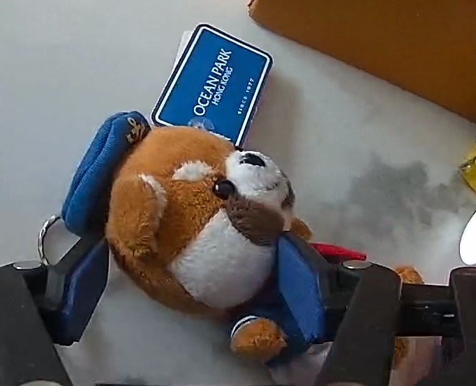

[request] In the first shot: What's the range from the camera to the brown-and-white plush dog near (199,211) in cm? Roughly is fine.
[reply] 15
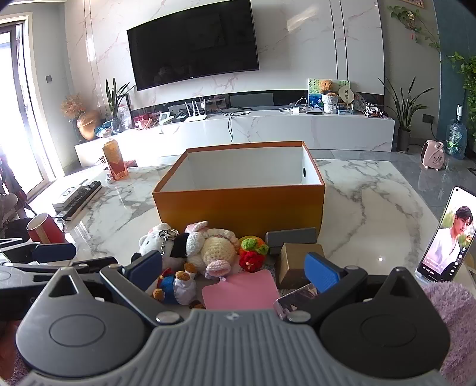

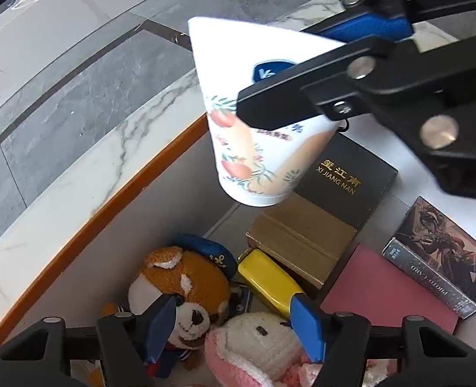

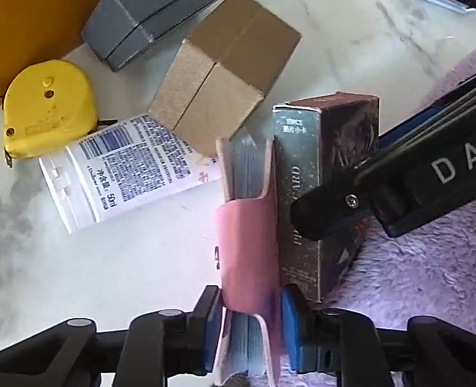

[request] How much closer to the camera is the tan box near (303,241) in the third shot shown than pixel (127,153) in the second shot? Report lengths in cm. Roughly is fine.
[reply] 197
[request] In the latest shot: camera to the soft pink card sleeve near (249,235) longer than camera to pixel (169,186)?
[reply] no
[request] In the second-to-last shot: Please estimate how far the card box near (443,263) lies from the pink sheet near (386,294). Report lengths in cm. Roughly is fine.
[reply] 5
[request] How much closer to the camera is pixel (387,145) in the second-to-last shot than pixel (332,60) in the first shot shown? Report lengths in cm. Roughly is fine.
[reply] 5
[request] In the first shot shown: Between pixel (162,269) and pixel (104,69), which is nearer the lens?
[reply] pixel (162,269)
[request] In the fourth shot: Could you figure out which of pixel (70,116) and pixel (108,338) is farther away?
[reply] pixel (70,116)
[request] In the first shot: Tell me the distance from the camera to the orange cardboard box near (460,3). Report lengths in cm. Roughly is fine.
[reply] 21
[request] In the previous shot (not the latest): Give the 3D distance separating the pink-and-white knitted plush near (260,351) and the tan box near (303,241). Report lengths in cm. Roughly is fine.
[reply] 7
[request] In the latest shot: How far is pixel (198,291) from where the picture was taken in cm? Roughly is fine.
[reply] 21
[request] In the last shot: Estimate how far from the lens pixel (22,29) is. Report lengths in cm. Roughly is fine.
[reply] 17
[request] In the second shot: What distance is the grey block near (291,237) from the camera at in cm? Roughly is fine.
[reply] 34
